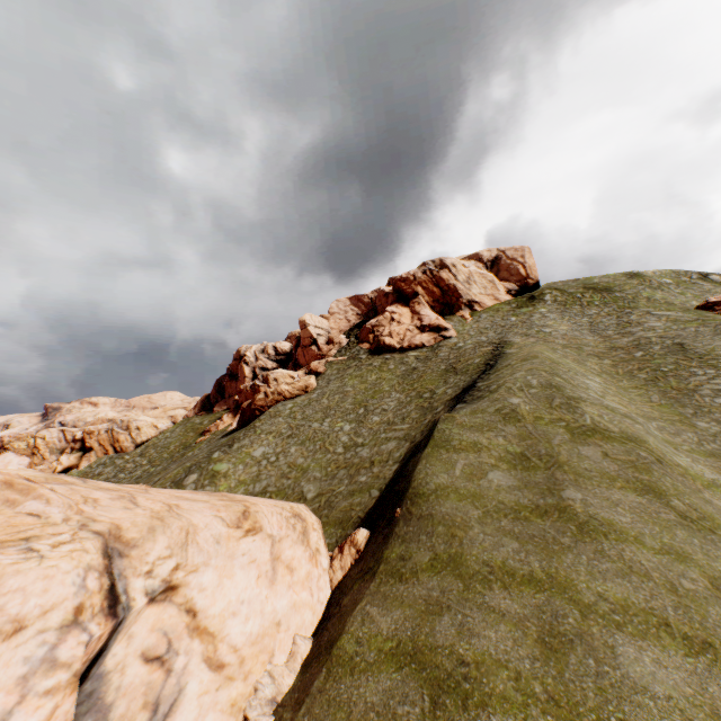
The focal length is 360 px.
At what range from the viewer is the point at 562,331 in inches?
1630

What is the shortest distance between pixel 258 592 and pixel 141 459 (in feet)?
175

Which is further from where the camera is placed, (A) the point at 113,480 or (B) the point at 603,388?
(A) the point at 113,480

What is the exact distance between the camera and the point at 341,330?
65.5m

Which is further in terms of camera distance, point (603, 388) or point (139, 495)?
point (603, 388)

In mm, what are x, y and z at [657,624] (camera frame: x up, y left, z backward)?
(-6538, -7347, -8922)

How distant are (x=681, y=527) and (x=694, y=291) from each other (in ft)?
175

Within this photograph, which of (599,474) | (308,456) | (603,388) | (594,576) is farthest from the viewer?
(308,456)

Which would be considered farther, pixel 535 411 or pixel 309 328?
pixel 309 328

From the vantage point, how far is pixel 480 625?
9359 mm

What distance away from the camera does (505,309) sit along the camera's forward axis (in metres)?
55.2

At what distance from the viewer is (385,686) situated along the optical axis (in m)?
8.62

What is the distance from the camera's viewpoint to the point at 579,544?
11.4 m

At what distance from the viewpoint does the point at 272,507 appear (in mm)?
14930

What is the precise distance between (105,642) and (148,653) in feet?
4.33

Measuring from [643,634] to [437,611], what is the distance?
16.1 ft

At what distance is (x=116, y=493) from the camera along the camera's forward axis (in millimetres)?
11641

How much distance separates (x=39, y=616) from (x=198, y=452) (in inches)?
1583

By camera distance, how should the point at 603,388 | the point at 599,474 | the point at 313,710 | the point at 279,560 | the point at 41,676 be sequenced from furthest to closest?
1. the point at 603,388
2. the point at 599,474
3. the point at 279,560
4. the point at 313,710
5. the point at 41,676

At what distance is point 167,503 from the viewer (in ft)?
39.6

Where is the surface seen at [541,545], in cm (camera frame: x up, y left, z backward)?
(-600, -585, -1167)

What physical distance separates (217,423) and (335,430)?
90.7 feet

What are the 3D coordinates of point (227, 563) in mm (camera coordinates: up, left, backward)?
(-6482, 4256, -11492)
